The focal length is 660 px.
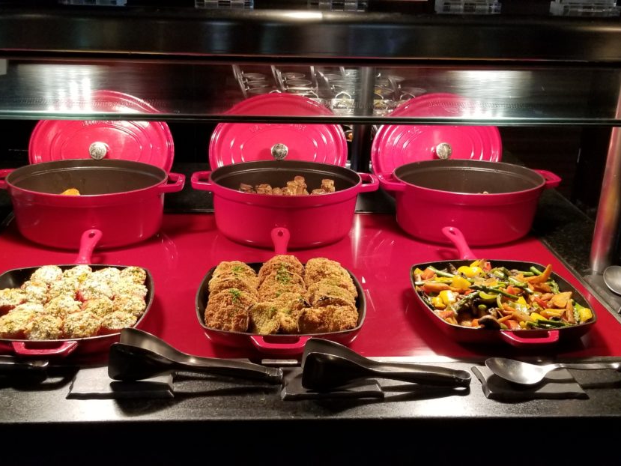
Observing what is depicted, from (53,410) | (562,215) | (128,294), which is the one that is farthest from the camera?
(562,215)

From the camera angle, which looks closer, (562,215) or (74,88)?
(74,88)

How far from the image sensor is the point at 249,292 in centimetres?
140

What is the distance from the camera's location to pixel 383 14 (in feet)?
3.89

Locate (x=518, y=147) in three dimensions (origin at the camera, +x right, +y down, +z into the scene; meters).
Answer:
(1.36, -0.55, 4.33)

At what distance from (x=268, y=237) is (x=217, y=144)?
48 centimetres

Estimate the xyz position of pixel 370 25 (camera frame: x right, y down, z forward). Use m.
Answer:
(0.10, -0.36, 1.15)

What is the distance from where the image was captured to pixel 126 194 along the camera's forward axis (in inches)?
64.3

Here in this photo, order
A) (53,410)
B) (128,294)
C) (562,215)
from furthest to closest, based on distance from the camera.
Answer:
(562,215) > (128,294) > (53,410)

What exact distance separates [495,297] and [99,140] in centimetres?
127

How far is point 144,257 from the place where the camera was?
1.70m

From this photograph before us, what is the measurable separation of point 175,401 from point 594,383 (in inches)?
30.4

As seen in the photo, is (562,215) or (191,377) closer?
(191,377)

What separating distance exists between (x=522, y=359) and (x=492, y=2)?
2.99 ft

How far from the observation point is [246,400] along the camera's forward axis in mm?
1176

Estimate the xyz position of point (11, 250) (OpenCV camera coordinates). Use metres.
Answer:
(-0.77, 0.05, 1.71)

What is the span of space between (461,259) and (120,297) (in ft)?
2.63

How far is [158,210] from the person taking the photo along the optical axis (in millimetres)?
1755

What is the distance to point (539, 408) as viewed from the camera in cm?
118

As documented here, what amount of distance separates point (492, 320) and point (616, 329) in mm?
312

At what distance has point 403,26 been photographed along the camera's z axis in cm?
116

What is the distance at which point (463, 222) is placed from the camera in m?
1.74
